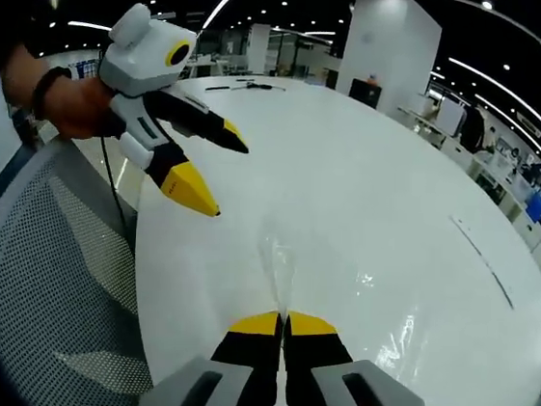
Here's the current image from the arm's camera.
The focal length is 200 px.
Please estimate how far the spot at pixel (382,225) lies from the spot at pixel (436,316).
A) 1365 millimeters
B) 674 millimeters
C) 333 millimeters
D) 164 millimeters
D
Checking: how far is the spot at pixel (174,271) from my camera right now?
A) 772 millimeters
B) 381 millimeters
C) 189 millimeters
C
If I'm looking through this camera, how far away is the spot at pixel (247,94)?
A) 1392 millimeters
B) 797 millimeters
B
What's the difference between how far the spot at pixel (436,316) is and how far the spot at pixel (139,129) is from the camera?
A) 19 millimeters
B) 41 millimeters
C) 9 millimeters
B
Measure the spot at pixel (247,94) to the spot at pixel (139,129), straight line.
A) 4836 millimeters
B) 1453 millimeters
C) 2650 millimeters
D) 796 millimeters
D
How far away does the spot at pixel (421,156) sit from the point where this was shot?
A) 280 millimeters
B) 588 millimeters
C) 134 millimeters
B
